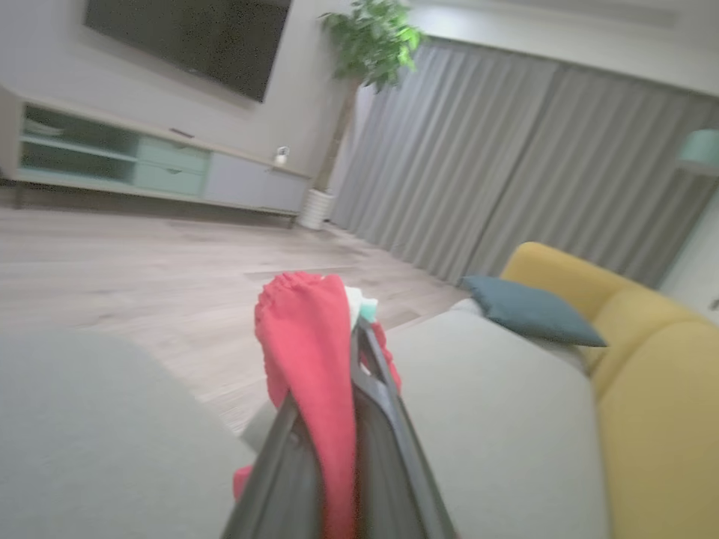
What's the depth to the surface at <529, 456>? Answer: 644 mm
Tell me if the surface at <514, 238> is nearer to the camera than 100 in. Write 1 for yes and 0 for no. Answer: 0
